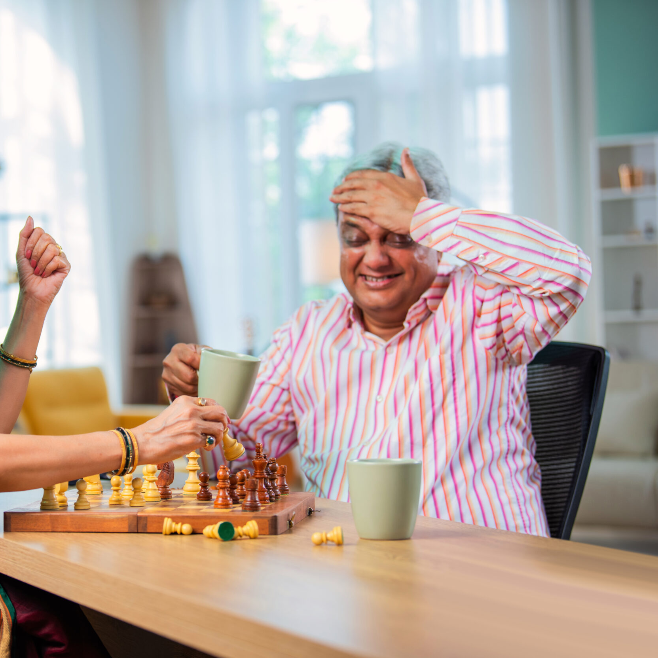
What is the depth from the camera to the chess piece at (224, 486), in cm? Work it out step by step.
Edges: (223, 465), (223, 508)
Physical span across the view: about 5.6 cm
Apparent span = 508 - 465 = 43 px
Focal length: about 1970 px
Depth = focal length * physical span / apparent span = 1970 * 5.6 / 43 = 256.6 cm
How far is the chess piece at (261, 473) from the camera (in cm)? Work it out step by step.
Edges: (258, 443), (262, 504)
Physical span across the view: about 8.1 cm
Apparent span = sqrt((262 - 258)^2 + (504 - 443)^2) = 61 px
Depth = focal length * physical span / apparent span = 1970 * 8.1 / 61 = 261.6 cm
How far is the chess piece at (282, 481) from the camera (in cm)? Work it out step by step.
Edges: (280, 465), (283, 494)
Physical span across the view: about 4.2 cm
Apparent span = sqrt((283 - 280)^2 + (494 - 465)^2) = 29 px
Depth = focal length * physical span / apparent span = 1970 * 4.2 / 29 = 285.3 cm
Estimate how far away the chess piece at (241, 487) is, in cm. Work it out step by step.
Edges: (243, 469), (240, 502)
Physical span across the view: about 4.6 cm
Apparent span = sqrt((243 - 240)^2 + (502 - 469)^2) = 33 px
Depth = focal length * physical span / apparent span = 1970 * 4.6 / 33 = 274.6 cm
